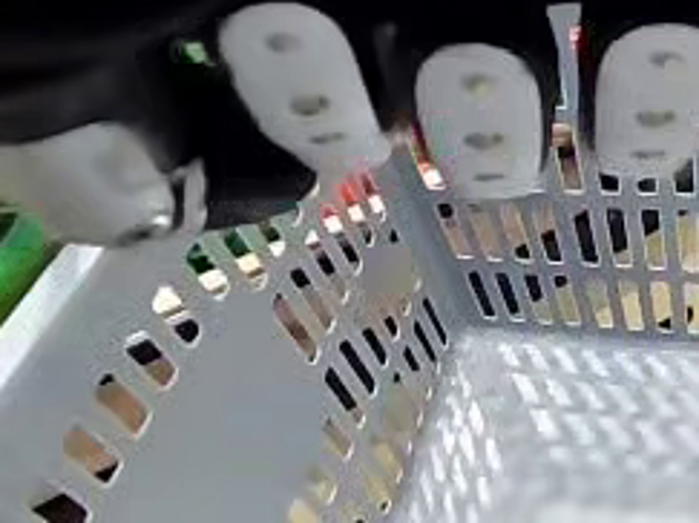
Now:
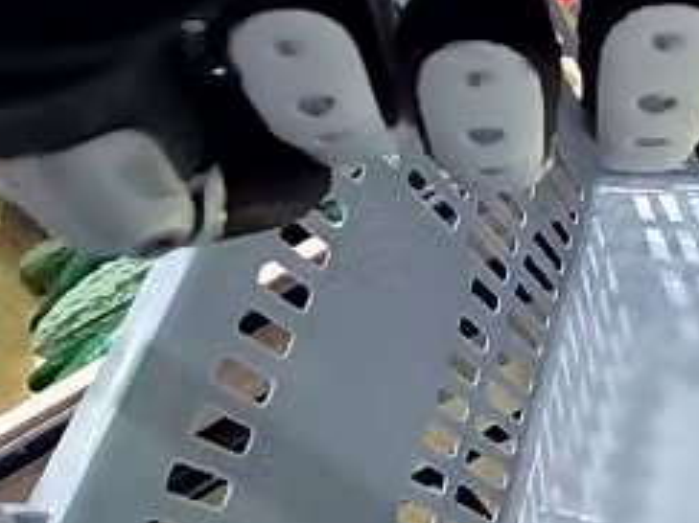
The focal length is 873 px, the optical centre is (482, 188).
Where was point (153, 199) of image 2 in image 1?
on the gripper
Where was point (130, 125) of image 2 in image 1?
on the gripper
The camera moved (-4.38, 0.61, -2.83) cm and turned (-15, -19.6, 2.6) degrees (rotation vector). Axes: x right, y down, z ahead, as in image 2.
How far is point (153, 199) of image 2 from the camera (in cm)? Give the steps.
In image 1: it moves with the camera, so can't triangulate
Depth ≈ 8.3 cm
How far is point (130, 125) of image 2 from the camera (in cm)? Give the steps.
In image 1: it moves with the camera, so can't triangulate
Depth ≈ 7.3 cm
